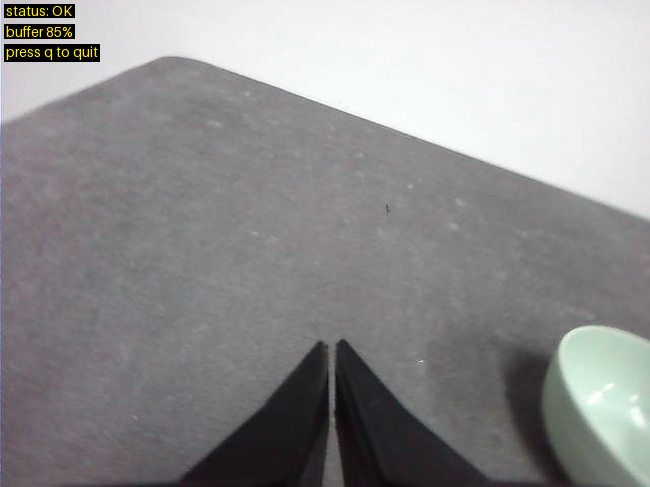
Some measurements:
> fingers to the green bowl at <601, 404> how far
About 0.269 metres straight-line.
